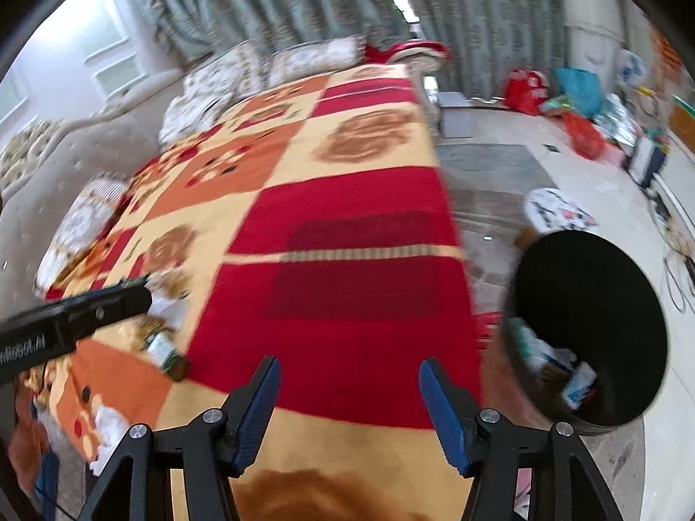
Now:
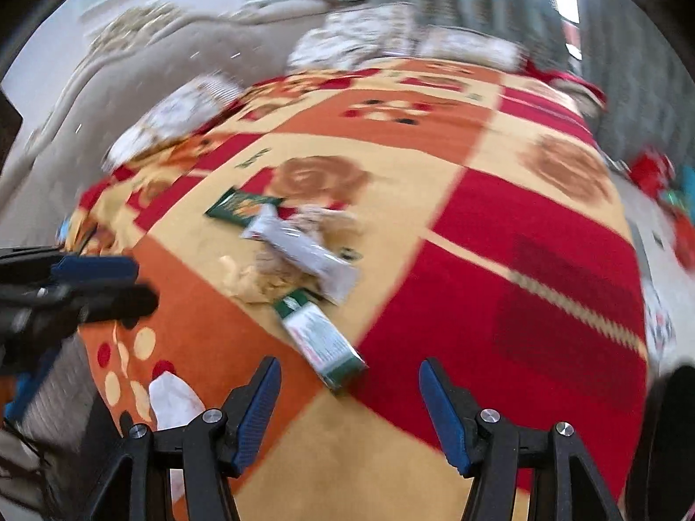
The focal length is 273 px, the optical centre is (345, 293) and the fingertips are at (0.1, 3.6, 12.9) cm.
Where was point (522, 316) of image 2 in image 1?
[288, 283]
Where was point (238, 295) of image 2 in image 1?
[131, 348]
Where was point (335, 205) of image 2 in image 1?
[177, 264]
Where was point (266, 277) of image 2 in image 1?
[142, 330]
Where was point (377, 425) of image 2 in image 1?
[202, 391]
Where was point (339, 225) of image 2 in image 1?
[174, 279]
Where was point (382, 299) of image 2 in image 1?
[198, 315]
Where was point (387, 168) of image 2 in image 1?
[208, 220]
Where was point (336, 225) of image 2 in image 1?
[173, 280]
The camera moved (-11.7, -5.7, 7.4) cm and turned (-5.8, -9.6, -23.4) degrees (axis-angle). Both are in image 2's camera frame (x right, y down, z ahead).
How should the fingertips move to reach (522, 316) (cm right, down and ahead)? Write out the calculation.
Match in image 1: (288, 283)
Lens distortion: too large to triangulate
Depth ≈ 15.6 cm
Right of the camera ≈ 11.9 cm
Down from the camera ≈ 1.6 cm
From the fingertips = (right, down, depth) − fingertips = (11.9, 1.6, 15.6) − (0.1, 3.6, 12.9) = (11.8, -2.0, 2.7) cm
Between the fingers? no
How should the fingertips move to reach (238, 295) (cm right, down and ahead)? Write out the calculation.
Match in image 1: (131, 348)
Lens distortion: too large to triangulate
Depth ≈ 18.9 cm
Right of the camera ≈ -7.9 cm
Down from the camera ≈ 0.1 cm
From the fingertips = (right, down, depth) − fingertips = (-7.9, 0.1, 18.9) − (0.1, 3.6, 12.9) = (-8.0, -3.5, 6.0) cm
Between the fingers? no
